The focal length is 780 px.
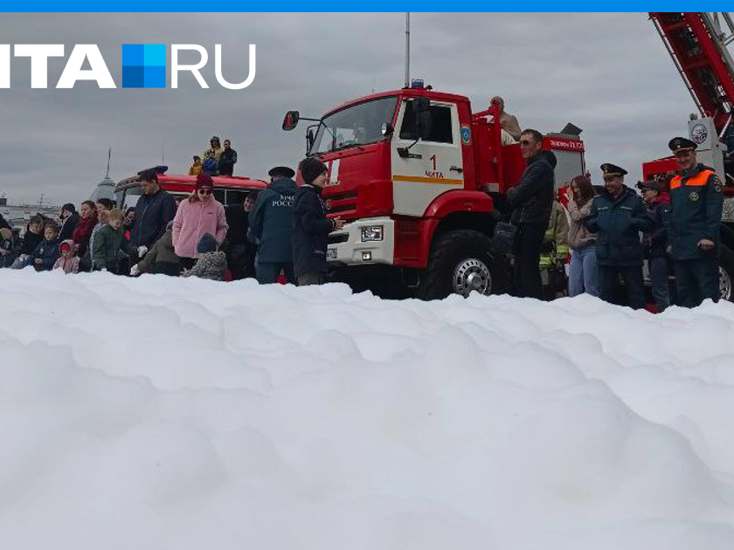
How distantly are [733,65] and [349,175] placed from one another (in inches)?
259

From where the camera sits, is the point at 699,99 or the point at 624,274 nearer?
the point at 624,274

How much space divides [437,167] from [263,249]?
6.91 feet

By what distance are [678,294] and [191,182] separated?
7.25 meters

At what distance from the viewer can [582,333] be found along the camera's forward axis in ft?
8.80

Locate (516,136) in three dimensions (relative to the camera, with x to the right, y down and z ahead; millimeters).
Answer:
(1680, -1555, 8792)

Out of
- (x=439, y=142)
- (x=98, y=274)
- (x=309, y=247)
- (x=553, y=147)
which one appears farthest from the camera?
(x=553, y=147)

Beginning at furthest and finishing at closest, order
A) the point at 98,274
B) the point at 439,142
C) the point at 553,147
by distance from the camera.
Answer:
the point at 553,147, the point at 439,142, the point at 98,274

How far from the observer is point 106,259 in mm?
8843

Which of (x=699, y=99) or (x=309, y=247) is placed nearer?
(x=309, y=247)

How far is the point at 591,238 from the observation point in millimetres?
7323

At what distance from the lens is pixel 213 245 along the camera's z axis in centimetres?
764

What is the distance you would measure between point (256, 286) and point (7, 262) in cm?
992

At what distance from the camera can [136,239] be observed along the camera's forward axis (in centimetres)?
862

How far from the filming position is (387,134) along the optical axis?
7.97 m

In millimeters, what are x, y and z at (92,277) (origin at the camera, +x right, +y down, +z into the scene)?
(-1304, 10, 3677)

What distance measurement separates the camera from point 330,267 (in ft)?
27.3

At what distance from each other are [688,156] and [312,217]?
3.10m

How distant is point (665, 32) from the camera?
38.2ft

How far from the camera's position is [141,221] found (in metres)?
8.57

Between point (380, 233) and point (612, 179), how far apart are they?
2276 mm

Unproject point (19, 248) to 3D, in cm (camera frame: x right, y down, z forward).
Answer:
(-538, -41, 1198)
